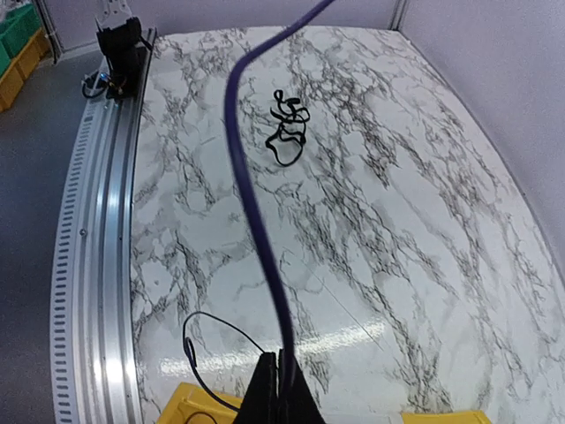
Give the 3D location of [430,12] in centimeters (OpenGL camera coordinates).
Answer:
(43.0, 54.4, -64.5)

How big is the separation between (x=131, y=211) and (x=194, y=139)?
6.23 inches

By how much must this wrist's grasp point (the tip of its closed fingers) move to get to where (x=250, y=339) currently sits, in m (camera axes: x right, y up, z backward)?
(-0.030, -0.098, -0.235)

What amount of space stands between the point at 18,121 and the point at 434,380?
90.8 centimetres

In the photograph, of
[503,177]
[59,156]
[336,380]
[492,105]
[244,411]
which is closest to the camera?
[244,411]

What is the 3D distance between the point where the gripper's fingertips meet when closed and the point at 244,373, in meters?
0.254

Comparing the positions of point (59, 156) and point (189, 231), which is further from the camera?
point (59, 156)

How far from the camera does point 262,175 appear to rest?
17.67 inches

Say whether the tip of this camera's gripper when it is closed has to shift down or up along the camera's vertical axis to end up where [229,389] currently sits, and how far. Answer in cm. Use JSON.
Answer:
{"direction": "down", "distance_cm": 14.8}

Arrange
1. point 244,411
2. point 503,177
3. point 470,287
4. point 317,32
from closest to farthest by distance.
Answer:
point 244,411 → point 470,287 → point 503,177 → point 317,32

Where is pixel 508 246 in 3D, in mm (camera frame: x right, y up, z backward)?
(398, -63, -413)

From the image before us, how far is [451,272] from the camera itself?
0.385 metres

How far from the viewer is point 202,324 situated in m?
0.333

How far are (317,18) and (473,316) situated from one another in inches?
33.04

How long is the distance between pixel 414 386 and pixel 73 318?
440mm

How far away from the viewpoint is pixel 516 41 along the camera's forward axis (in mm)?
418

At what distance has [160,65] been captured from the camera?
59.2cm

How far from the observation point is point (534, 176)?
459mm

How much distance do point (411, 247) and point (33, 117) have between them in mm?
781

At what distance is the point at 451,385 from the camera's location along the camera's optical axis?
30.1cm

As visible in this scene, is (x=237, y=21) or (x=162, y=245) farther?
(x=237, y=21)

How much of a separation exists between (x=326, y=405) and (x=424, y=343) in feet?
0.484

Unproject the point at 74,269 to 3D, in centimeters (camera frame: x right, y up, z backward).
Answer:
(-27.7, -8.4, -35.2)

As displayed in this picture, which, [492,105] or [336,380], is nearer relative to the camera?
[336,380]

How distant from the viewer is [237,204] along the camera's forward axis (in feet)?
1.377

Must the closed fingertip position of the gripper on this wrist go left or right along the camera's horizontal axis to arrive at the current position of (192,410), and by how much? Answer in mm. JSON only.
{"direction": "left", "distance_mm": 92}

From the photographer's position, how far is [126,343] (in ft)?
1.030
